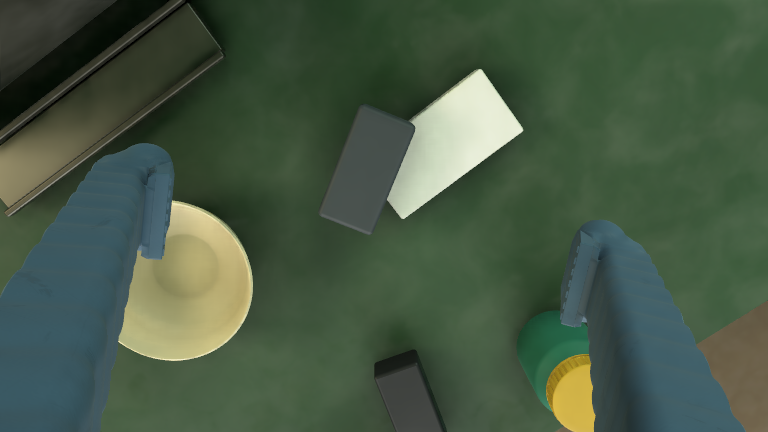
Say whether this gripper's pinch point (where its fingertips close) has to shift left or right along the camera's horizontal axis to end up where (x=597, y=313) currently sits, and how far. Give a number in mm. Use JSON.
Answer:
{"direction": "right", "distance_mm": 84}

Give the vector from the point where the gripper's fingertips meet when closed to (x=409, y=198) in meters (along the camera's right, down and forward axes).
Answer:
(0.026, -0.020, 0.192)

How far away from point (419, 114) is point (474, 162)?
5.8 centimetres

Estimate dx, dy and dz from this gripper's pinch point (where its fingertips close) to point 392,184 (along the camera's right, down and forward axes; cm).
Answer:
(1.2, -3.0, 15.7)

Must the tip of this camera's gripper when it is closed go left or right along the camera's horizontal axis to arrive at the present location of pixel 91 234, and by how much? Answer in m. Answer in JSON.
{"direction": "left", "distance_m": 0.074}

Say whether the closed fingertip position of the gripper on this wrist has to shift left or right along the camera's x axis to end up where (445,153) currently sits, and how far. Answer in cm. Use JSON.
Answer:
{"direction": "right", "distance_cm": 5.5}

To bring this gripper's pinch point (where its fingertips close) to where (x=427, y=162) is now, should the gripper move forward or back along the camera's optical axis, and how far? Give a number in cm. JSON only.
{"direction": "forward", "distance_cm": 18.6}

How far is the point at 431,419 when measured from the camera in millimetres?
526

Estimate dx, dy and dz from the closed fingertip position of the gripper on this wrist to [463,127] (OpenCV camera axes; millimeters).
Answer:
(68, -76, 181)

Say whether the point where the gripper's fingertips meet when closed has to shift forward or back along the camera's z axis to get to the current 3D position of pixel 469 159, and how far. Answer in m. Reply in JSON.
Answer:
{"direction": "forward", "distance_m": 0.186}

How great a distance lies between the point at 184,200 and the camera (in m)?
0.515

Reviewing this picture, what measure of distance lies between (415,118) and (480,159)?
0.201 feet

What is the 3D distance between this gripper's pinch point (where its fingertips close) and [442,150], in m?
0.200

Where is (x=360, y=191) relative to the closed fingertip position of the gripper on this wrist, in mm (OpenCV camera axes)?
(-12, -25, 156)

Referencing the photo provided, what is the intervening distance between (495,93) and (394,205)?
0.118 m

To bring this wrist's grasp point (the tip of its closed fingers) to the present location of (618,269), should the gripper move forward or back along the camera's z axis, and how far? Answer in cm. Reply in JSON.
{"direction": "back", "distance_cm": 6.7}

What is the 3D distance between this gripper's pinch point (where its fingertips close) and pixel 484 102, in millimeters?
218

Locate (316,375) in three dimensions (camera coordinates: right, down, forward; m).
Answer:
(-0.060, 0.142, 0.549)

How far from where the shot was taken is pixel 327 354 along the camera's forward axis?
54.5 cm

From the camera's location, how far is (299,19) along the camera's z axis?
0.487 m
